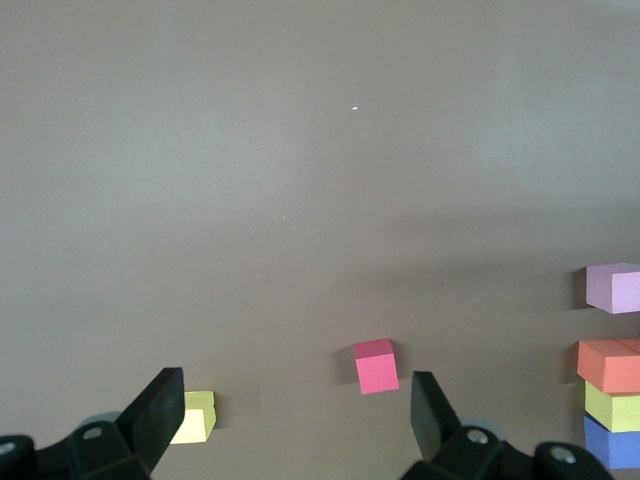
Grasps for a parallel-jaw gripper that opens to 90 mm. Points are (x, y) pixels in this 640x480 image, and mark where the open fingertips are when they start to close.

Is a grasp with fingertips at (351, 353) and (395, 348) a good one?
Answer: Yes

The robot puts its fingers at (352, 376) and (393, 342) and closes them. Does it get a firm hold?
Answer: Yes

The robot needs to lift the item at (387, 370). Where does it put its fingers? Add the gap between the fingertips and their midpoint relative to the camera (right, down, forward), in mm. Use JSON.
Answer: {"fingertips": [[351, 368], [399, 361]], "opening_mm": 79, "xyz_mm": [85, 196, 630]}

